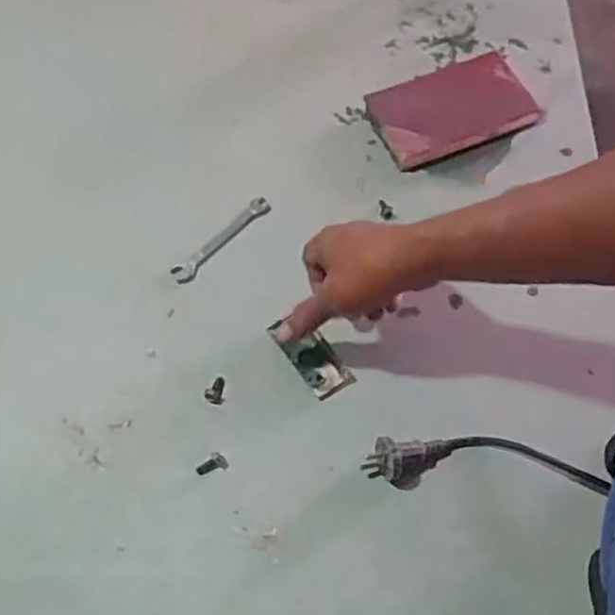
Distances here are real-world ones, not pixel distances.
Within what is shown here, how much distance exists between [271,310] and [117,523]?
22.0cm

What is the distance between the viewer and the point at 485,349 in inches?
24.53

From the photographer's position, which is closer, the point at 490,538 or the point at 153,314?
the point at 490,538

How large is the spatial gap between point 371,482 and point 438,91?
0.402m

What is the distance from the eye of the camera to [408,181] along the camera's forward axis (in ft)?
2.363

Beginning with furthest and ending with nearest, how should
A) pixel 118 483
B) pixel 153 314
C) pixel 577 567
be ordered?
pixel 153 314 > pixel 118 483 > pixel 577 567

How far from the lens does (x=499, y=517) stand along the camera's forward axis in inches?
21.65

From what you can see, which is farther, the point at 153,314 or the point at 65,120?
the point at 65,120

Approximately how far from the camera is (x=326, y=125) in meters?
0.760

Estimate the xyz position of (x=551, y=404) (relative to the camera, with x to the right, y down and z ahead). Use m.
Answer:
(0.201, 0.081, 0.592)

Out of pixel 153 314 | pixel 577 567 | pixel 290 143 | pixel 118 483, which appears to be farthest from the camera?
pixel 290 143

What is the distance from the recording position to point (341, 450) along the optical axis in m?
0.581

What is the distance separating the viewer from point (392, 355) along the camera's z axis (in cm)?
62.3

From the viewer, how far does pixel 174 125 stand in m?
0.773

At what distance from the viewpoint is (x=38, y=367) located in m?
0.644

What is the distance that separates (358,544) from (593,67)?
183.2 centimetres

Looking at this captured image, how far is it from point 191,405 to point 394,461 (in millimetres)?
178

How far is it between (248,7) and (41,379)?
1.519 feet

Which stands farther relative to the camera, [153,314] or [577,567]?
[153,314]

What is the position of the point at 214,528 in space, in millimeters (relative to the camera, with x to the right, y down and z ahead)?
(-71, 173, 556)

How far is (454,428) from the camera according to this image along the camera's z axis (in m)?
0.583

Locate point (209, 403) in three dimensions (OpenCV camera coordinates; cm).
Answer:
(-8.1, 8.2, 60.8)

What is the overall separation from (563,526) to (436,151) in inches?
14.67
